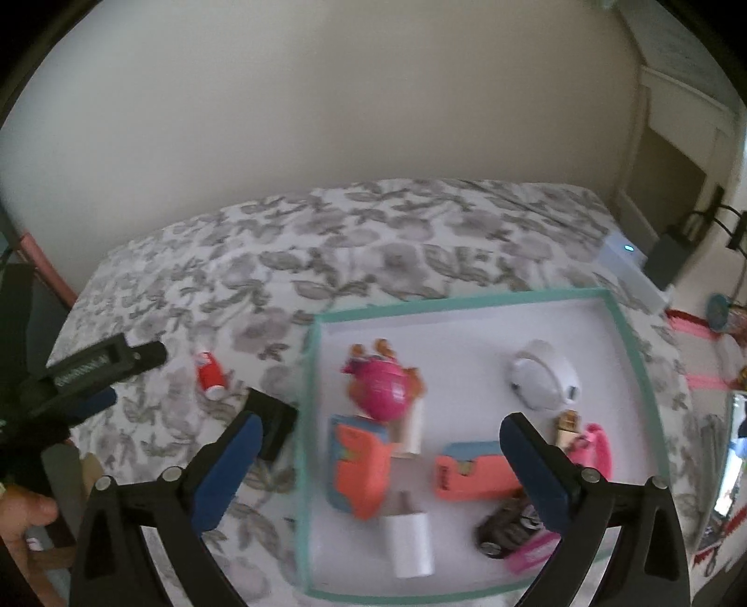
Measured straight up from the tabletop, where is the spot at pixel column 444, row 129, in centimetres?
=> 7.3 centimetres
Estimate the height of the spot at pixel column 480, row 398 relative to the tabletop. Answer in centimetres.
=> 0.0 centimetres
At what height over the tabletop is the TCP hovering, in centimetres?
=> 9.8 centimetres
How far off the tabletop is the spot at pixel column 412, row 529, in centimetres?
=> 4.4 centimetres
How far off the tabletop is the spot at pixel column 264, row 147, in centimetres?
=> 9.0 centimetres
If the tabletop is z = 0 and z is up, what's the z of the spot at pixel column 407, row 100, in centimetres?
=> 12.7 centimetres
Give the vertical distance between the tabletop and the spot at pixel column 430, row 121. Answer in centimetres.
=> 8.9 centimetres
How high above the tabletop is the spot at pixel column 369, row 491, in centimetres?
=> 3.7 centimetres
